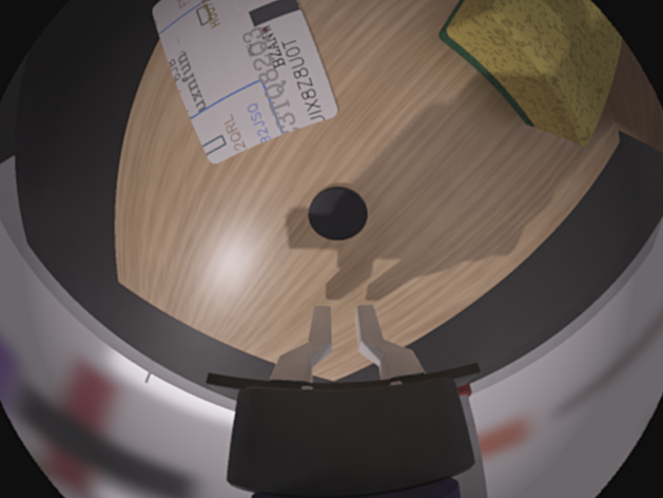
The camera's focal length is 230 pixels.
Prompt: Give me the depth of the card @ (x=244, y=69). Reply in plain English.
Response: The card @ (x=244, y=69) has a depth from the camera of 5.7 centimetres.

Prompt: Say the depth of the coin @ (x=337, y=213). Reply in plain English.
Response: In camera coordinates, the coin @ (x=337, y=213) has a depth of 9.2 centimetres.

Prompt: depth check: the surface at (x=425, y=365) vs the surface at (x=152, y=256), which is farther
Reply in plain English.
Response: Given the surface at (x=425, y=365) and the surface at (x=152, y=256), the farther one from the lens is the surface at (x=425, y=365).

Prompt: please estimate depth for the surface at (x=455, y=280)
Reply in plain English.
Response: The surface at (x=455, y=280) has a depth from the camera of 11.8 centimetres.

